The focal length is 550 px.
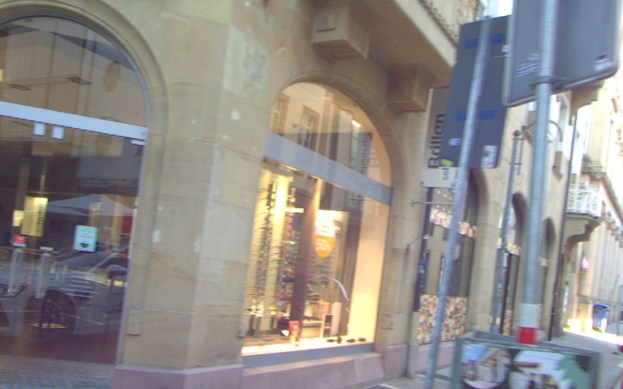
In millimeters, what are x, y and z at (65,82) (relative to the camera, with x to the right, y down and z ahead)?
(-2876, -1240, 6664)

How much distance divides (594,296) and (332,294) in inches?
1007

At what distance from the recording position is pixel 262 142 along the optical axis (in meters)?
4.95

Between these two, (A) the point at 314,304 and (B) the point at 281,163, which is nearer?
(B) the point at 281,163

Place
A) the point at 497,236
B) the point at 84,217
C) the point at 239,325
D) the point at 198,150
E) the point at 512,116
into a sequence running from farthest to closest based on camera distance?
the point at 84,217
the point at 497,236
the point at 239,325
the point at 198,150
the point at 512,116

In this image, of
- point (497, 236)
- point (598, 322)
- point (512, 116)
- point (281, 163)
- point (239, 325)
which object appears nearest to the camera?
point (512, 116)

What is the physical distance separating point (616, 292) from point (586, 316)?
8.59m

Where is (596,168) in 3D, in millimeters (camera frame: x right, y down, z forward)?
(13530, -1168, 26216)

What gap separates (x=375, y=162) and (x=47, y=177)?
470 inches

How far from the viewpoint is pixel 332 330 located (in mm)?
7387

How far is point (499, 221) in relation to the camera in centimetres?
1170

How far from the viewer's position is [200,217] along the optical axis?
173 inches

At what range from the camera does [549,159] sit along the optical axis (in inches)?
97.7

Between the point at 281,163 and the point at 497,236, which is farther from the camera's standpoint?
the point at 497,236

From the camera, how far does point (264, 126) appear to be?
16.3ft

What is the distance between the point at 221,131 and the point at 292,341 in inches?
109

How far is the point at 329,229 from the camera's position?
639cm

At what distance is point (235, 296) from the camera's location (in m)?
4.70

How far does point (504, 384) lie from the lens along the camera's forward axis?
860 cm

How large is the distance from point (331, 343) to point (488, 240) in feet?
18.4

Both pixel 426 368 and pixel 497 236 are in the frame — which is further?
pixel 497 236

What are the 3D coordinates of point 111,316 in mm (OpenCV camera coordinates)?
(-3231, 1899, 8795)

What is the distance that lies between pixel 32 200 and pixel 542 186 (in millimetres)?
16738
